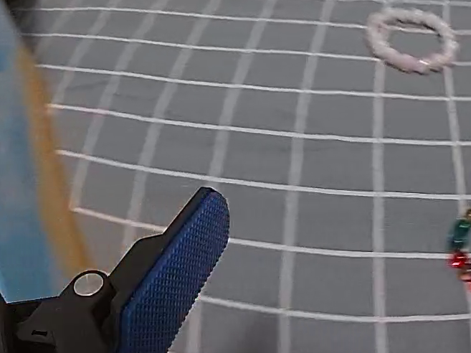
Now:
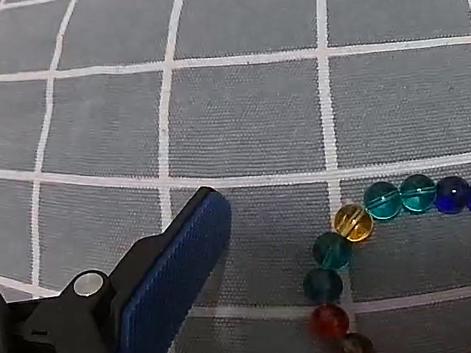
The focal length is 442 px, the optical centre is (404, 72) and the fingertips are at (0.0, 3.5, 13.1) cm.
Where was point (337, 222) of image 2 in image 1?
[466, 215]
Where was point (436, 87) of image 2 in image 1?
out of view
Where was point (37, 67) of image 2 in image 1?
[284, 129]
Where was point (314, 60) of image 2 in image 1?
[450, 146]
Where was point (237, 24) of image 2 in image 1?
[411, 125]
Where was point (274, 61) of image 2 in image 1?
[431, 144]
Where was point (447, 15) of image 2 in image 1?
out of view
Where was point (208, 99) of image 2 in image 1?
[400, 159]
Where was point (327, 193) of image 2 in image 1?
[458, 204]
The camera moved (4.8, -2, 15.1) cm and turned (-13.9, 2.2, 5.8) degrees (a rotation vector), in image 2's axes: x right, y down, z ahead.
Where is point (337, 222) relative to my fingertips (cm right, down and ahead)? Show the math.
Match in image 1: (466, 215)
Lens distortion: small
Corrected for the turn = (466, 215) rotated by (13.9, -2.2, -5.8) degrees = (454, 97)
Parallax in y = 97 − 222 = -125 px
Pixels from centre = 97 − 72 = 25 px
Depth = (focal length × move down − pixels from centre × move ahead) ÷ parallax = (442 × (-2) − 25 × 15.1) ÷ (-125) = (-884 − 377.5) ÷ (-125) = -1261.5 ÷ (-125) = 10.1 cm
Right of the camera ≈ -1.6 cm
Down from the camera ≈ 3.6 cm
From the fingertips = (right, down, depth) − fingertips = (-1.6, 3.6, 10.1) − (0.0, 3.5, 13.1) = (-1.6, 0.1, -3.0) cm
Would the fingertips close on that exact spot? maybe
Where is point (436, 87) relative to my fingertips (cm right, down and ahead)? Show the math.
Match in image 1: out of view, so can't triangulate
Estimated depth ≈ 13.1 cm
Right of the camera = (x − centre x) × depth ÷ focal length = (436 − 404) × 13.1 ÷ 442 = 0.9 cm
Down from the camera = (y − centre y) × depth ÷ focal length = (87 − 72) × 13.1 ÷ 442 = 0.4 cm
From the fingertips = (right, down, depth) − fingertips = (0.9, 0.4, 13.1) − (0.0, 3.5, 13.1) = (0.9, -3.1, 0.0) cm
Would the fingertips close on that exact spot? no
